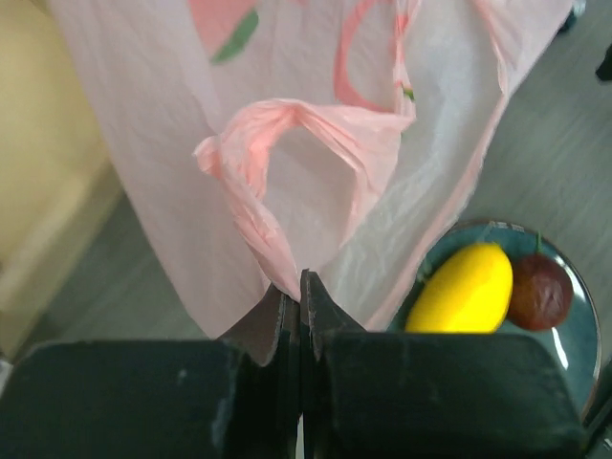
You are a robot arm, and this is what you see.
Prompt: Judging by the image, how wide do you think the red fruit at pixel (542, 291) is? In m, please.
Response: approx. 0.048 m

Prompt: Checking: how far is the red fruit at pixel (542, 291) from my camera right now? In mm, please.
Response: approx. 297 mm

